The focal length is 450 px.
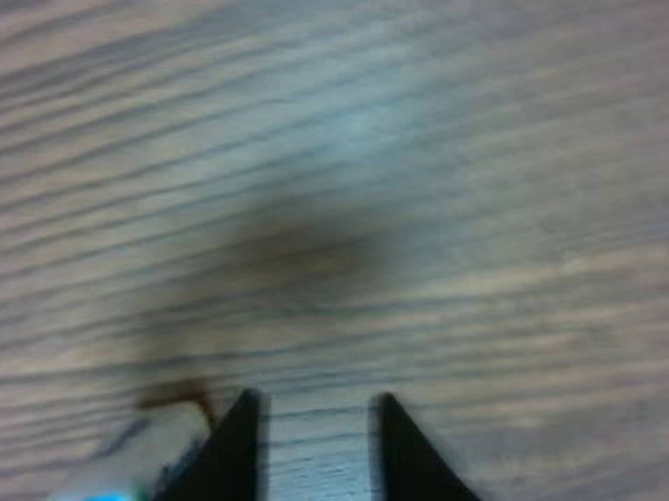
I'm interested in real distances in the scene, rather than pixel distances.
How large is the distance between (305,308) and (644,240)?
0.119 meters

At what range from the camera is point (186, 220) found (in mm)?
148

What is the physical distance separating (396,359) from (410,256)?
0.036 m

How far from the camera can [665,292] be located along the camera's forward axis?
15.7 cm

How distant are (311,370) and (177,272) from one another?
5.6cm

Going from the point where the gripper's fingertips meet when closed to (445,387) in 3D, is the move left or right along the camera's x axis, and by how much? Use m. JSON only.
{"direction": "right", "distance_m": 0.039}

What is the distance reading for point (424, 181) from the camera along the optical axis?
15.1 centimetres

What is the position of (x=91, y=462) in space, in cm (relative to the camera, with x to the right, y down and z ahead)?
(-8.2, 7.2, 15.1)

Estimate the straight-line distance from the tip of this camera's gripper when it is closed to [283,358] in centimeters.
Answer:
6.0

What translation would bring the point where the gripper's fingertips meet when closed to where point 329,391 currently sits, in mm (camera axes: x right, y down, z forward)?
(-1, 14, 59)

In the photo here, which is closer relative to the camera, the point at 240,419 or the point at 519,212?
the point at 240,419

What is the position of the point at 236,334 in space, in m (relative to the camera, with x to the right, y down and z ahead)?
(-0.033, 0.028, 0.151)

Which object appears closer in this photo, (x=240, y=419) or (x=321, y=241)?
(x=240, y=419)

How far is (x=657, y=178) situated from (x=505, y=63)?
66mm

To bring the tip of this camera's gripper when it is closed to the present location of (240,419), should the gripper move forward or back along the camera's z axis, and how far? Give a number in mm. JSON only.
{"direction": "back", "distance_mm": 17}

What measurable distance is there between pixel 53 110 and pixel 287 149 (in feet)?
0.252

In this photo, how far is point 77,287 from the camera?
148mm

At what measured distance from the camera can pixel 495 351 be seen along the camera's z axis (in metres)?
0.156

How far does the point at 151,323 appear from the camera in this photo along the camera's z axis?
5.89 inches

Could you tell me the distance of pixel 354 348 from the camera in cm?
15.3

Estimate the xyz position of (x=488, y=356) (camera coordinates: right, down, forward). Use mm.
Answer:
(53, 37, 156)

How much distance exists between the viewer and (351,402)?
154mm

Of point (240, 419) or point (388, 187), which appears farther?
point (388, 187)

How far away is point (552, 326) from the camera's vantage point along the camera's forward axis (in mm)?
156

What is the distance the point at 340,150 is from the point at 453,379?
0.087 m
